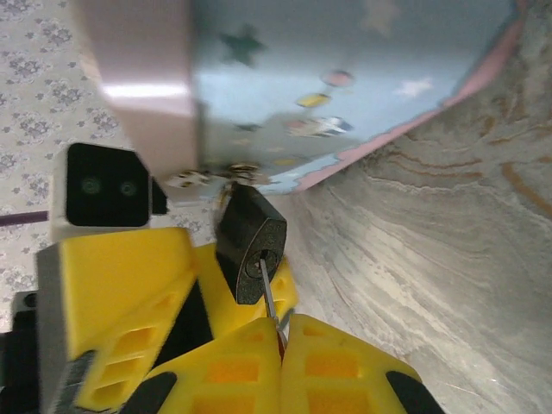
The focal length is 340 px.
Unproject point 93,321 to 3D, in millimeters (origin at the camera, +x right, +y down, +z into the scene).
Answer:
(-48, 30, 87)

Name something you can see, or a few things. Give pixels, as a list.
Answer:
- key (269, 302)

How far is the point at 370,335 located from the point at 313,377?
110 millimetres

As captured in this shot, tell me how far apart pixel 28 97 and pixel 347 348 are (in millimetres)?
787

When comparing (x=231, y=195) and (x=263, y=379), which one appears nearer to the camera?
(x=263, y=379)

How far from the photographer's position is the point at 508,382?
87 millimetres

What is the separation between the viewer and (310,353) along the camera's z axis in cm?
7.1

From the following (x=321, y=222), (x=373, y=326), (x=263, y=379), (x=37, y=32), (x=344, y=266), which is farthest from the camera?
(x=37, y=32)

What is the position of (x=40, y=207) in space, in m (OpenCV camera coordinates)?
(-0.456, 0.000, 0.644)

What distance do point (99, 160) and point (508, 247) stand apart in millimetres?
167

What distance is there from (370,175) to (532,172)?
7.0 cm

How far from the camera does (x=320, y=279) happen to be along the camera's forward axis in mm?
221

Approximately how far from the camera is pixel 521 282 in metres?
0.079

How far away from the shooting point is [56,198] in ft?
0.515

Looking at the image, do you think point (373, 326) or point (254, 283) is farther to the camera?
point (373, 326)

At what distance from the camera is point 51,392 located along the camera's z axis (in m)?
0.093

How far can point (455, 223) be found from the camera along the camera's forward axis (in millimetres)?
97

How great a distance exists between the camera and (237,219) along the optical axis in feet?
0.383
